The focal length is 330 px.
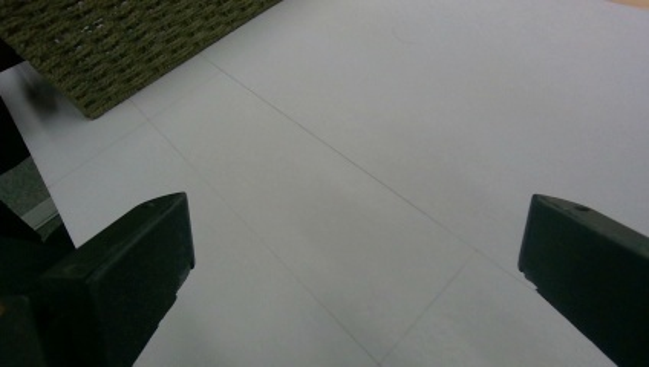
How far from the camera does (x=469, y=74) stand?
0.296 metres

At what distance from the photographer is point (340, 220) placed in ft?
0.778

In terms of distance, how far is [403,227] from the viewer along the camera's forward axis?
227 mm

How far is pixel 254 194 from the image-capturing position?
26.1 centimetres

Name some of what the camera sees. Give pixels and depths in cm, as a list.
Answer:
- basket [115, 46]: 32.2 cm

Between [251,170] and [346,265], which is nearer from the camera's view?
[346,265]

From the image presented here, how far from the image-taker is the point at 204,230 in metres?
0.250

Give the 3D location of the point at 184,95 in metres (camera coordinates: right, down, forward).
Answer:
(-0.144, -0.090, 0.343)

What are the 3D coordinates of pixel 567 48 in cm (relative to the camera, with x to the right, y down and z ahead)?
(21.7, -12.0, 29.4)

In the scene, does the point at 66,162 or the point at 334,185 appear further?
the point at 66,162

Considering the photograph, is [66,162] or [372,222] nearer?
[372,222]

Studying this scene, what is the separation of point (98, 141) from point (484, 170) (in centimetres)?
34.9

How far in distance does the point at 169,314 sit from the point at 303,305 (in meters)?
0.091

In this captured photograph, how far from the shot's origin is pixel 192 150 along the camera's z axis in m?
0.298

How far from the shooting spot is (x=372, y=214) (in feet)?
0.773

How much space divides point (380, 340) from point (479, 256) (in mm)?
81

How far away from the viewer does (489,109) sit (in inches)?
10.66

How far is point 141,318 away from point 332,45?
336mm
